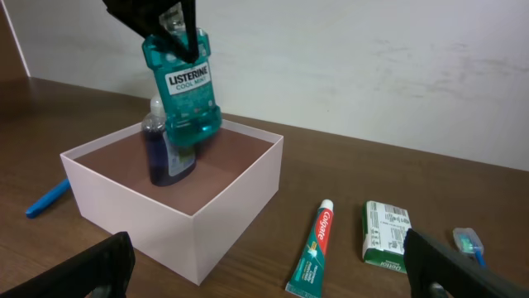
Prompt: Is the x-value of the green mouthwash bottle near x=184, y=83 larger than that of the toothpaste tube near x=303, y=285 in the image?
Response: no

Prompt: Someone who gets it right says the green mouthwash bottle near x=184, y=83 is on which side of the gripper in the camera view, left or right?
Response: left

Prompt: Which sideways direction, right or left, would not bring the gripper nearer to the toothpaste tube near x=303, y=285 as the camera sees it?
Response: left

